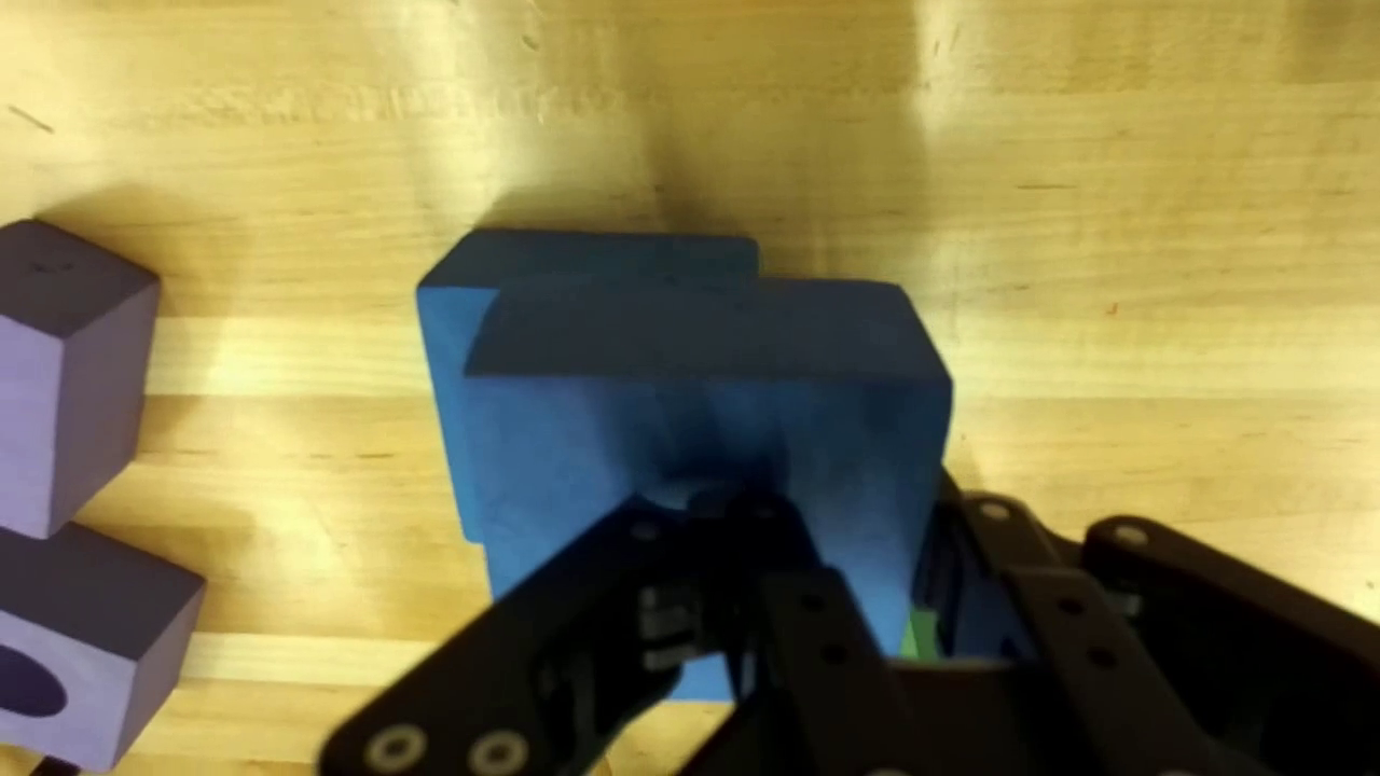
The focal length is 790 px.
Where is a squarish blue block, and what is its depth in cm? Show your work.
Position in the image: (649, 380)
Edges: (461, 408), (937, 475)
Size in pixels = √((937 − 461)² + (475 − 408)²) = 481 px
True size ≈ 7.9 cm
Depth = focal length × true size ÷ size in pixels = 790 × 7.9 ÷ 481 = 13.0 cm
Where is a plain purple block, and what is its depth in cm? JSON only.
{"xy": [79, 298], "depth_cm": 19.7}
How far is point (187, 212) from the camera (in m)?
0.20
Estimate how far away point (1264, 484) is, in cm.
21.6
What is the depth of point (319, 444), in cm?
24.1
